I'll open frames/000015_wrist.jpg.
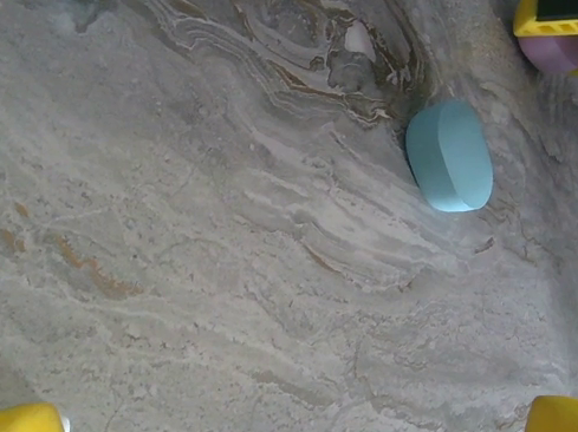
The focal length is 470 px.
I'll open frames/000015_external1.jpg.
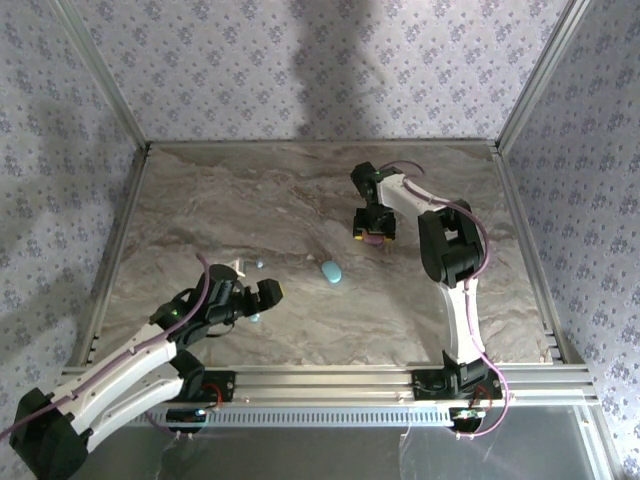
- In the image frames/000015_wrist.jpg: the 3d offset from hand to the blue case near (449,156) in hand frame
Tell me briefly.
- I'd say 79 millimeters right, 15 millimeters up and 161 millimeters forward.
